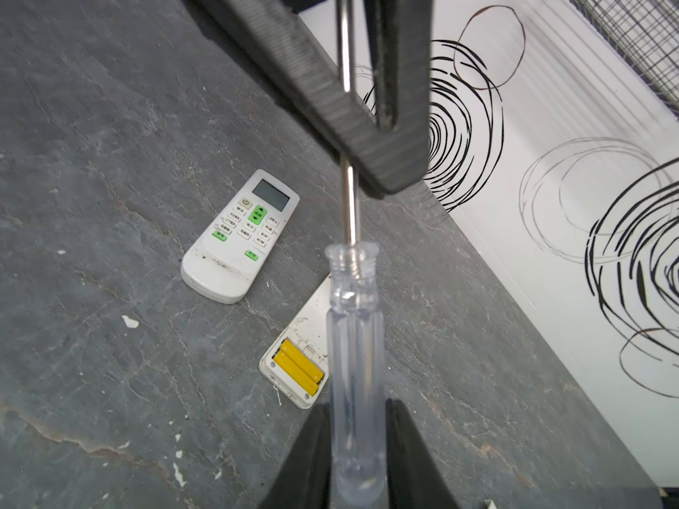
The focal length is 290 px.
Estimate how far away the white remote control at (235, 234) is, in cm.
24.9
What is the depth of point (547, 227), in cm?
52.1
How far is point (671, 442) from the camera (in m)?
0.494
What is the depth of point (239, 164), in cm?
32.8
